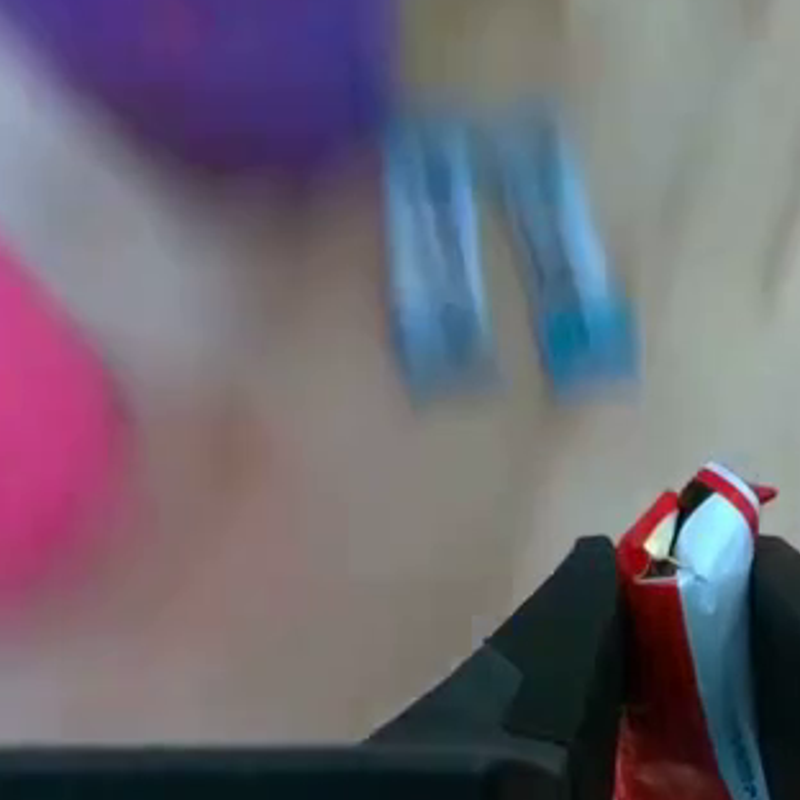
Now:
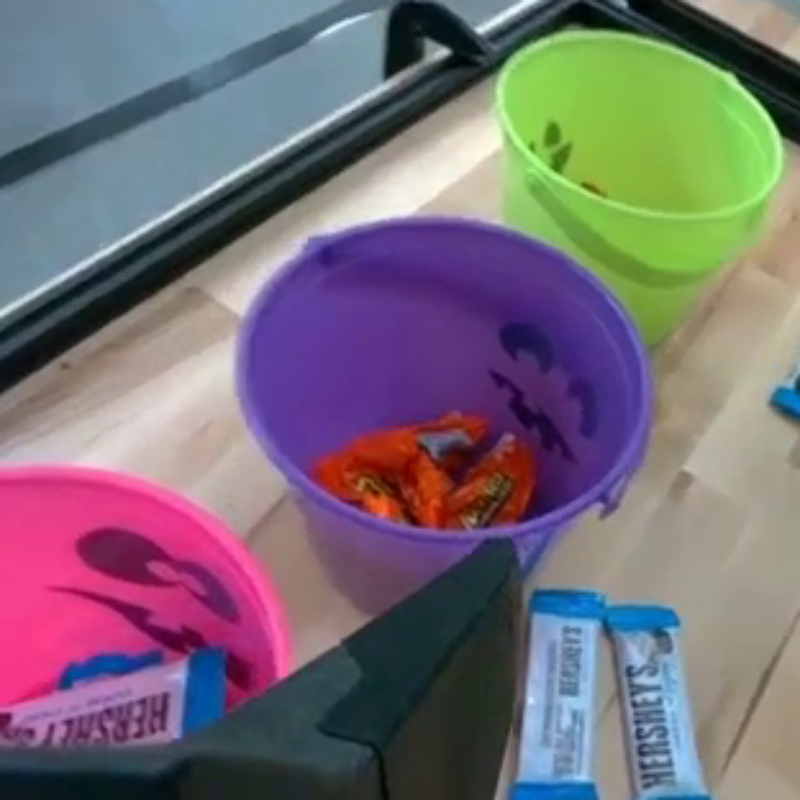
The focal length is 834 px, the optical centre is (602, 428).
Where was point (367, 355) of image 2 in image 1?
out of view
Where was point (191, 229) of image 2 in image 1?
out of view
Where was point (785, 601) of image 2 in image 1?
[702, 102]
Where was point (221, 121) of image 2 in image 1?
out of view
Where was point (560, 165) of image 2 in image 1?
out of view
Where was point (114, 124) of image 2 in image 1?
out of view
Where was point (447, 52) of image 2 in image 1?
out of view
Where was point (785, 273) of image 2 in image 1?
out of view
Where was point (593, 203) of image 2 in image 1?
out of view
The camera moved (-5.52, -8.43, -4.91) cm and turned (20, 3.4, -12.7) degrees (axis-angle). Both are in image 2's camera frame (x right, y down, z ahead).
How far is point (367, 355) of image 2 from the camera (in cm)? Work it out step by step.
Match in image 1: out of view, so can't triangulate
Depth by eye ≈ 36.6 cm
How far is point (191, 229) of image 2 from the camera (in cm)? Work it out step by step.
Match in image 1: out of view, so can't triangulate
Depth by eye ≈ 43.2 cm
